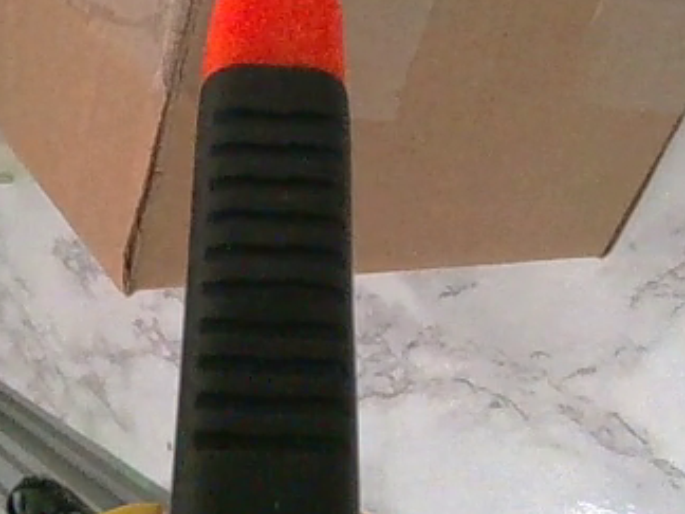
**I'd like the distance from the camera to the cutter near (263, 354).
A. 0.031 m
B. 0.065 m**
B.

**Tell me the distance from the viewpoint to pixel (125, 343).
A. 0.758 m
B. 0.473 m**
B.

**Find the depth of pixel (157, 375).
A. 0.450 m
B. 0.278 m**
A.

